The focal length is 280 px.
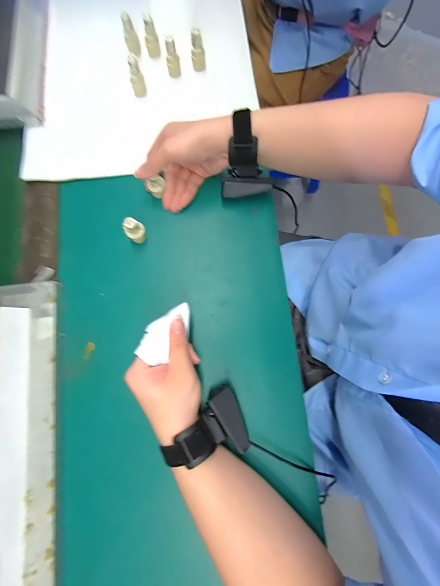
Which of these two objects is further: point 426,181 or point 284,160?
point 284,160

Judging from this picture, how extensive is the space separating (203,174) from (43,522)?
45.5 centimetres

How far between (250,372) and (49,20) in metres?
0.65

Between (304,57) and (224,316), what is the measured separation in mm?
651

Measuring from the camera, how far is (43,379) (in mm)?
324

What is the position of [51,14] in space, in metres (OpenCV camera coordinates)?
(-0.280, -0.465, 0.458)

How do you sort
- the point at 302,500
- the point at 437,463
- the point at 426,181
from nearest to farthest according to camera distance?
the point at 437,463, the point at 426,181, the point at 302,500

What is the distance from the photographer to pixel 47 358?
33.1cm

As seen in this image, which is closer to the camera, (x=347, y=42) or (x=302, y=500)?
(x=302, y=500)

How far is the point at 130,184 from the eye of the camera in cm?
40.6

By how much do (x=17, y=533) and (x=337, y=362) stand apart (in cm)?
38.0

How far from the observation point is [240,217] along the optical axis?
0.39 metres

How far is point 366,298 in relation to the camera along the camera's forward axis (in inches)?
10.93

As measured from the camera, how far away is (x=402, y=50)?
1091 mm

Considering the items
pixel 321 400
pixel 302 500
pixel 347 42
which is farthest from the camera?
pixel 347 42

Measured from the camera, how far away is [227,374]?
347 millimetres

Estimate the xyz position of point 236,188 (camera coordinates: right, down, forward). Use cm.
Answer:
(2.2, -13.9, 36.7)

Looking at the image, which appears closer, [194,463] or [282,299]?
[194,463]

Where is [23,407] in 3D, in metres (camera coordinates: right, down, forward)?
(-0.222, 0.130, 0.311)

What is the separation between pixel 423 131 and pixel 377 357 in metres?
0.22

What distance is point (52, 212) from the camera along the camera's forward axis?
391mm

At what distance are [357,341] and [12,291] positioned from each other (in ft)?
1.35

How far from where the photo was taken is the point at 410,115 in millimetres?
273
